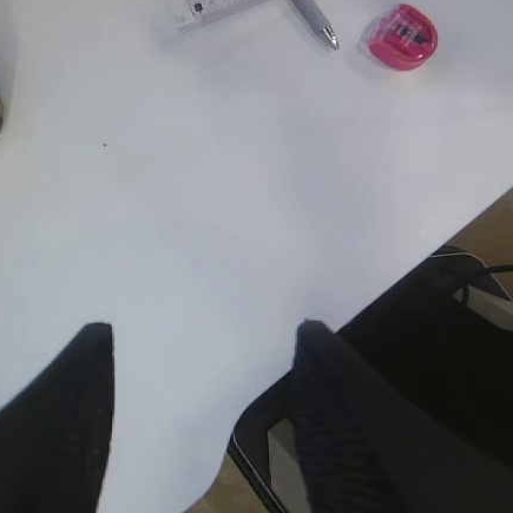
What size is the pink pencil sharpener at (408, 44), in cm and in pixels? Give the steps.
True span ≈ 4.0 cm
Opposite edges: (382, 19), (424, 60)
Apparent span = √((424 - 382)² + (60 - 19)²) = 59 px
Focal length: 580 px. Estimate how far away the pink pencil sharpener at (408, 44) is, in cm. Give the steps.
Depth = focal length · true span / apparent span = 580 · 4.0 / 59 = 39.3 cm
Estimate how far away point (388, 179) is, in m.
0.396
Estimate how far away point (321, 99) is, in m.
0.402
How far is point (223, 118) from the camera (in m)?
0.398
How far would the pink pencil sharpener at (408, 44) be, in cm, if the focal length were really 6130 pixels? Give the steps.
Depth = focal length · true span / apparent span = 6130 · 4.0 / 59 = 415.6 cm
